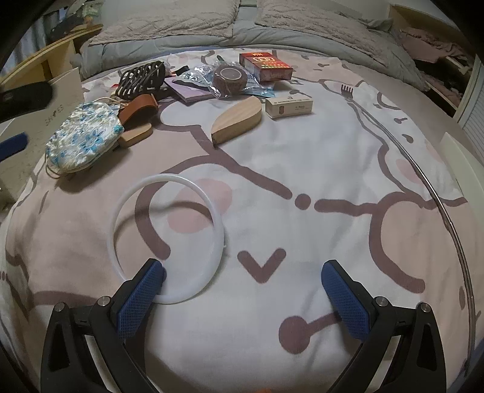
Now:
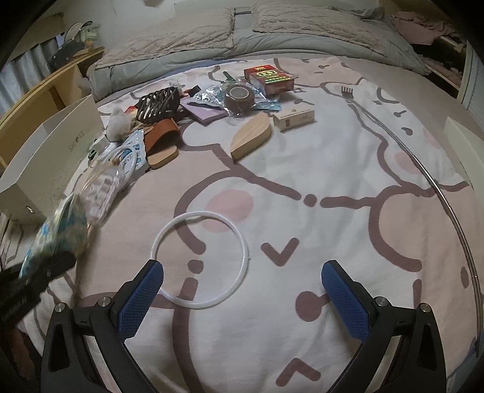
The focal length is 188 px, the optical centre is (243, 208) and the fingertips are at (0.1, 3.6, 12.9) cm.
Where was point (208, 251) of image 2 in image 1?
[173, 254]
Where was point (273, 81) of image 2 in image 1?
[270, 67]
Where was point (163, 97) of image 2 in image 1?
[147, 72]
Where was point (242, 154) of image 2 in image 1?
[225, 138]
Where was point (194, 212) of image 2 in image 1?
[161, 201]
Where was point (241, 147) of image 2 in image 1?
[224, 130]
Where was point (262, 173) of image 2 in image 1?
[246, 163]
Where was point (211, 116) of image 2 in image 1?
[196, 95]
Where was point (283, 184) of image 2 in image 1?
[271, 177]
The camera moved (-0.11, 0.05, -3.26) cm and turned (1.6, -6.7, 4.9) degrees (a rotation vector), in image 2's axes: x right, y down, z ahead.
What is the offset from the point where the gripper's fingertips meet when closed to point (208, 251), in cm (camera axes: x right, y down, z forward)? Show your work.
Match in image 1: (173, 254)
Lens distortion: too large to triangulate
Estimated depth ≈ 14.3 cm
Right of the camera = (x - centre x) × depth / focal length = (208 - 243) × 14.3 / 188 = -2.7 cm
Down from the camera = (y - centre y) × depth / focal length = (251 - 208) × 14.3 / 188 = 3.3 cm
Offset = (right, down, depth) - fingertips = (-2.7, 3.3, 14.3) - (0.1, 3.6, 12.9) = (-2.8, -0.3, 1.4) cm
Is that point where the fingertips would close? maybe
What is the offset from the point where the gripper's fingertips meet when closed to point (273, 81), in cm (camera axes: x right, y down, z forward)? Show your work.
Match in image 1: (270, 67)
Lens distortion: too large to triangulate
Estimated depth ≈ 24.3 cm
Right of the camera ≈ 4.8 cm
Down from the camera ≈ -19.9 cm
Offset = (right, down, depth) - fingertips = (4.8, -19.9, 24.3) - (0.1, 3.6, 12.9) = (4.7, -23.5, 11.4) cm
Is that point where the fingertips would close? no
